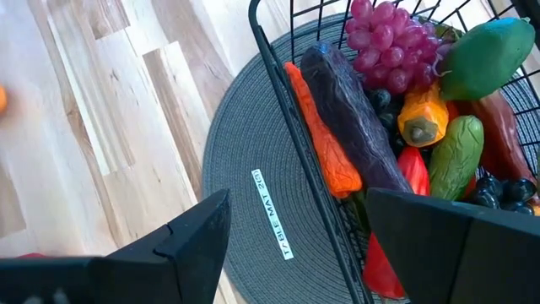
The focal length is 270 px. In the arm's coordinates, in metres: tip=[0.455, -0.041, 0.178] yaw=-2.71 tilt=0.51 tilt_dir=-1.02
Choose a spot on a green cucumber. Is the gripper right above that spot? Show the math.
Green cucumber: pixel (454, 161)
Spot straight below the gripper: (294, 196)
Error right in the image ~ 0.128 m
Error up in the image ~ 0.029 m
Image right, in the arm's axes = (cos(yaw), sin(yaw)) = (cos(-2.71), sin(-2.71)) = (-0.908, -0.418)
Image up, in the arm's axes = (-sin(yaw), cos(yaw)) = (0.418, -0.908)
Move = error right * image right + error up * image up = 0.128 * (-0.908, -0.418) + 0.029 * (0.418, -0.908) = (-0.104, -0.080) m
Goal = tip + move = (0.455, -0.041) + (-0.104, -0.080) = (0.351, -0.121) m
Distance to move = sqrt((-0.104)**2 + (-0.080)**2) = 0.131 m
Lined up (within 0.02 m)? 0.131 >= 0.02, so no
